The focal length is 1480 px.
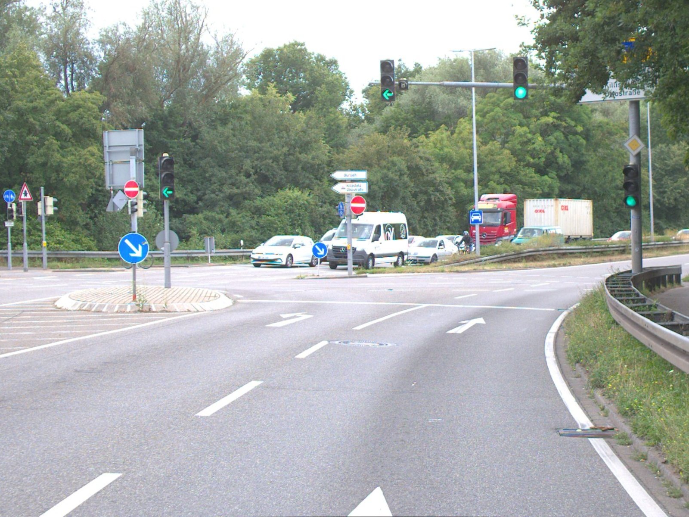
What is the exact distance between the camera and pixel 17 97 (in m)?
77.0

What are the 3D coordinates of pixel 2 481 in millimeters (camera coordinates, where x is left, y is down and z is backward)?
(2056, 1331, -8920)

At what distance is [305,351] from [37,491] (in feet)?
37.6

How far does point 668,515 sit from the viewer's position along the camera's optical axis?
8.32 m

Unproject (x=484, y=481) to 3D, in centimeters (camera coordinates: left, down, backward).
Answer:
(-90, 142, -942)

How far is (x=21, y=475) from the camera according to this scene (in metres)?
9.14

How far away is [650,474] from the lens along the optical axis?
32.9 ft

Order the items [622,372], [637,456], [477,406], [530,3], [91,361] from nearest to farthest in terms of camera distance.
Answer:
[637,456]
[477,406]
[622,372]
[91,361]
[530,3]

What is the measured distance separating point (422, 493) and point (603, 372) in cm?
824

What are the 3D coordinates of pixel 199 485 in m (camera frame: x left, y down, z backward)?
(0.87, 1.35, -8.89)

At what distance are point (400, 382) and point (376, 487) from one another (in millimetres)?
7011

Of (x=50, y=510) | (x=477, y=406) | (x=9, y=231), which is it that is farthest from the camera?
(x=9, y=231)

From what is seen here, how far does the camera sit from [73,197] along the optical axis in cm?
7876

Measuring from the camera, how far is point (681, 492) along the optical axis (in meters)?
9.14

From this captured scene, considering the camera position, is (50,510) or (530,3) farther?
(530,3)

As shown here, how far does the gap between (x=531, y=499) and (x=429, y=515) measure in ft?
2.81

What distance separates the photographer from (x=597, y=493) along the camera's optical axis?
29.6ft

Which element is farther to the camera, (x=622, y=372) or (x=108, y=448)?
(x=622, y=372)

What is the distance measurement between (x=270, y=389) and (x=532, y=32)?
17.8 metres

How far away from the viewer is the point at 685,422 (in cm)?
1022

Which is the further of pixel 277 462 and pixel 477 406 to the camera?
pixel 477 406

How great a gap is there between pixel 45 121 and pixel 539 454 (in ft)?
232

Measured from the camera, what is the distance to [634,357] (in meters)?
15.6
